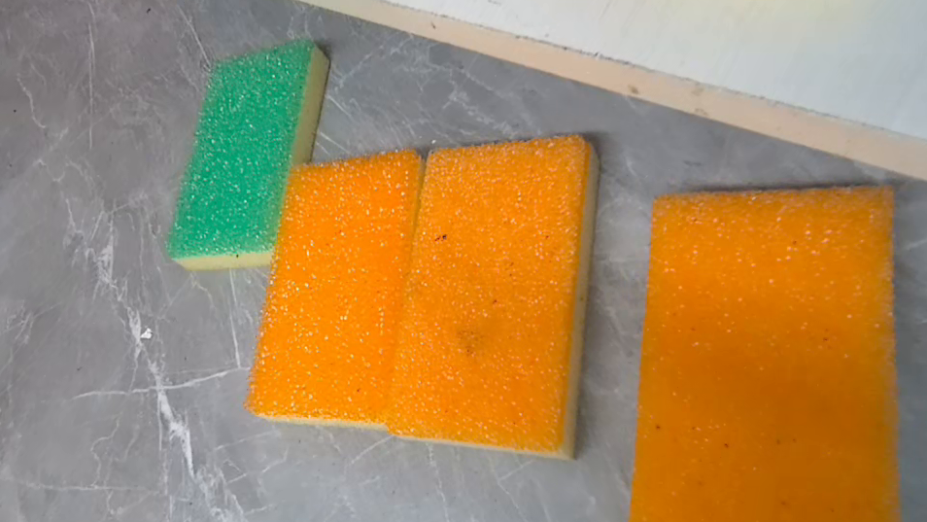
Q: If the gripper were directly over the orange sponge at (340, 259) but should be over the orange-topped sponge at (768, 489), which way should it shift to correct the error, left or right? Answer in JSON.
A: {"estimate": "right"}
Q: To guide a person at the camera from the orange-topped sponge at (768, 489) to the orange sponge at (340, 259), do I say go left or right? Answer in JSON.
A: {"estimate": "left"}
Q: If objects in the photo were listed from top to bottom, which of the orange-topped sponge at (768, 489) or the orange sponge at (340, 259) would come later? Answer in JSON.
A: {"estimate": "the orange-topped sponge"}
